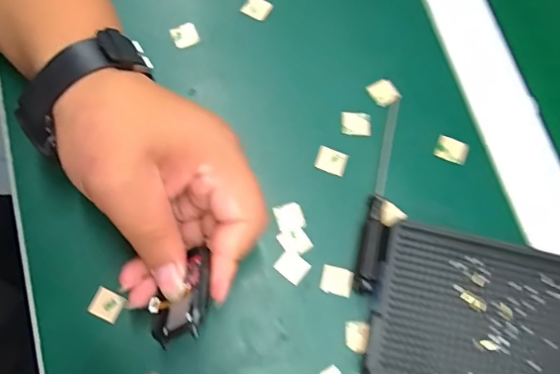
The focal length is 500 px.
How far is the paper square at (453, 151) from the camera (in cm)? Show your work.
Opposite edges: (435, 144), (467, 156)
Physical size ≈ 2.2 cm
Size in pixels = √((467 - 435)² + (156 - 144)²) = 34 px
Distance from the camera = focal length · physical size / size in pixels = 500 · 2.2 / 34 = 32.4 cm
